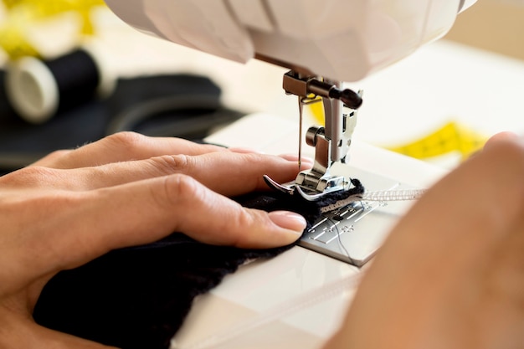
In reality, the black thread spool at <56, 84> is three centimetres wide.
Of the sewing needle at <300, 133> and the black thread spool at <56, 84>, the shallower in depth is the sewing needle.
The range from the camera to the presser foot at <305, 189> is forty centimetres.
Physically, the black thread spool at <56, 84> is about six centimetres in length.
